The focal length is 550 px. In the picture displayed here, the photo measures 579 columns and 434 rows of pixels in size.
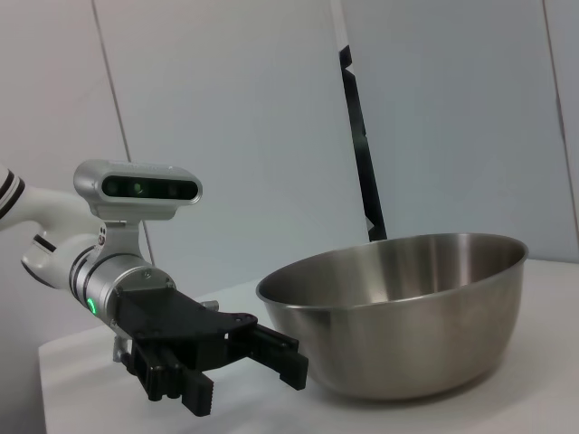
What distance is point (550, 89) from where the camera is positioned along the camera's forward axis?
0.640 metres

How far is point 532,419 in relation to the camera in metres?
0.359

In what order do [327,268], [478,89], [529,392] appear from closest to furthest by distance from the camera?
1. [529,392]
2. [327,268]
3. [478,89]

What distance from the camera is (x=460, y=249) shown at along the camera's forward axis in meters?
0.514

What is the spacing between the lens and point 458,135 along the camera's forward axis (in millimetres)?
773

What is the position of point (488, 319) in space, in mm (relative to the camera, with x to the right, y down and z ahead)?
(137, 72, 392)

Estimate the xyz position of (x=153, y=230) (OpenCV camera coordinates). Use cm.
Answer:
(-22.0, 1.8, 85.0)

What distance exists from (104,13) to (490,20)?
53.2 centimetres

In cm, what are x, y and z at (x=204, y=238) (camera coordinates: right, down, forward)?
(-14.6, 3.2, 88.3)

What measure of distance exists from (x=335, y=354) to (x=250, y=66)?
603 mm

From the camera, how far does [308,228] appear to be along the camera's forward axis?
956mm

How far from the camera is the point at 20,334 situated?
2.583 feet

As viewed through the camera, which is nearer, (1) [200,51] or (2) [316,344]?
(2) [316,344]

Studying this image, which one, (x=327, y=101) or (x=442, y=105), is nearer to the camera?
(x=442, y=105)

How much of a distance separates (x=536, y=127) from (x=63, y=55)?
64.3cm

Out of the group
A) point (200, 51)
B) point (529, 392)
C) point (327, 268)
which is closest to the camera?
point (529, 392)

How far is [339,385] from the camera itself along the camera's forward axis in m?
0.418

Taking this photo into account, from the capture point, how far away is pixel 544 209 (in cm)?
69.2

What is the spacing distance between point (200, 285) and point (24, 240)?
0.865 ft

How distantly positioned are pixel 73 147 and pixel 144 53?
0.572ft

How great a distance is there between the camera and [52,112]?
2.579ft

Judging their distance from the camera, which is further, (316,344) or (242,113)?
(242,113)

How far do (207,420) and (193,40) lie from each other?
0.602 m
